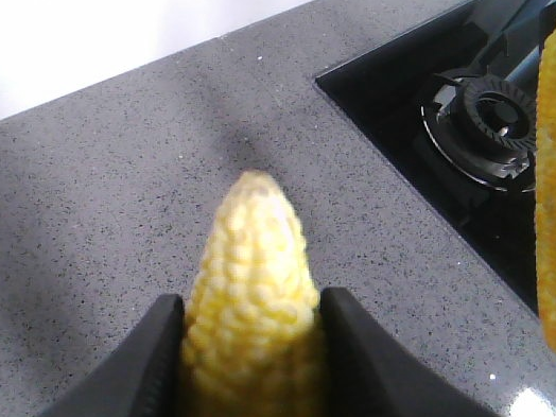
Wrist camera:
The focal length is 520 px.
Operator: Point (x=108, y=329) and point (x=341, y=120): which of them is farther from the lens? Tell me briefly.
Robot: From the camera's viewpoint, the farther of point (x=108, y=329) and point (x=341, y=120) is point (x=341, y=120).
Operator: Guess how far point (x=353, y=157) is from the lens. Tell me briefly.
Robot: Point (x=353, y=157) lies at roughly 55.7 cm from the camera.
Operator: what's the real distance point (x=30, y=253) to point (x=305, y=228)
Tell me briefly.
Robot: The estimated distance from point (x=305, y=228) to point (x=30, y=253) is 23.9 cm.
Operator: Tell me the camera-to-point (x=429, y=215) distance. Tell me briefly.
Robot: In this image, the depth of point (x=429, y=215) is roughly 54.5 cm.
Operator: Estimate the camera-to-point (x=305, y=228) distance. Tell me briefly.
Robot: From the viewpoint of this photo, point (x=305, y=228) is 49.5 cm away.
